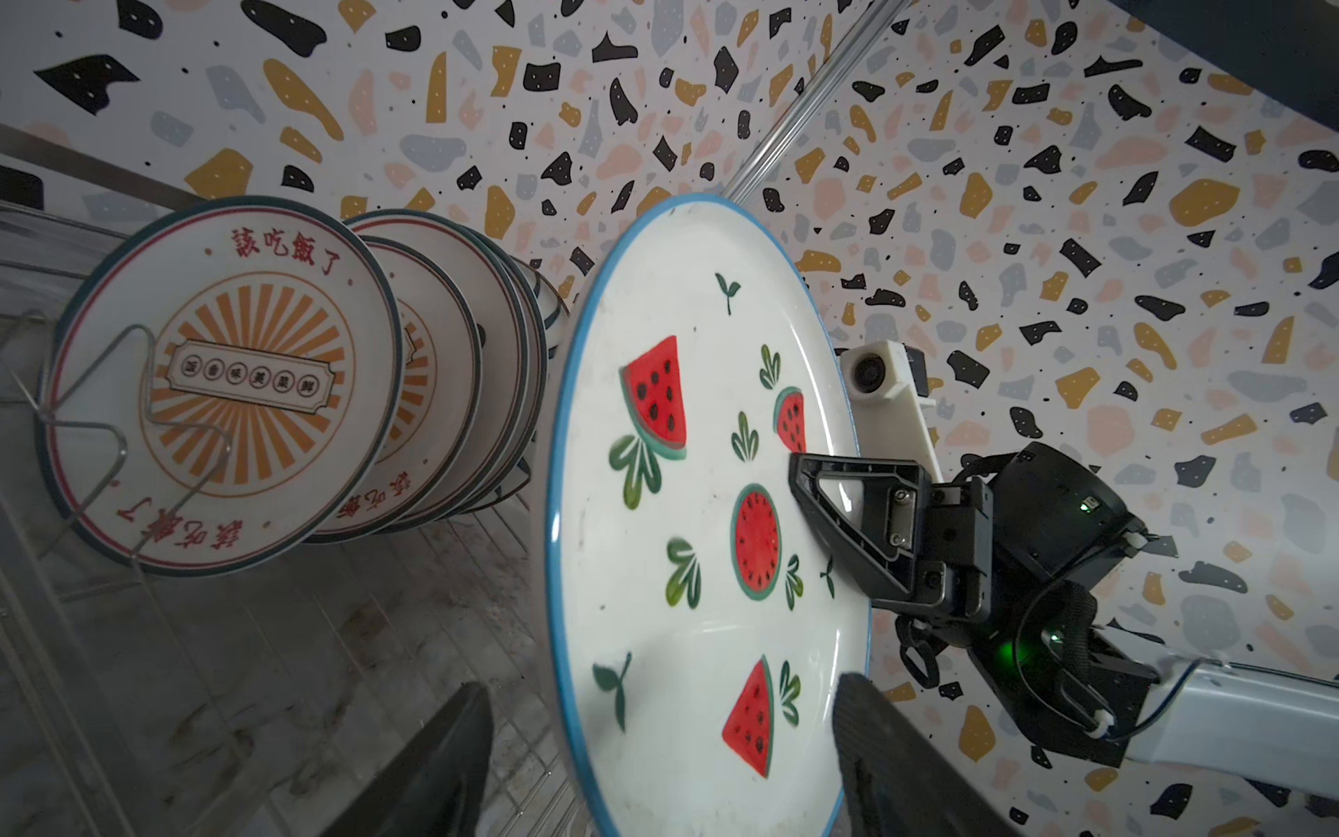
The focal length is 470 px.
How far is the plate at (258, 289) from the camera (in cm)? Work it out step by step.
Actual size ≈ 17.7 cm
Opposite edges: (186, 211), (270, 556)
Apparent size = √((270 - 186)² + (556 - 211)²) = 355 px
Distance = focal length × actual size / apparent size = 470 × 17.7 / 355 = 23.4 cm
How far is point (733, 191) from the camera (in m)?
0.803
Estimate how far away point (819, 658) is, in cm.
20.4
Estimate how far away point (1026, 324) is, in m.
0.670
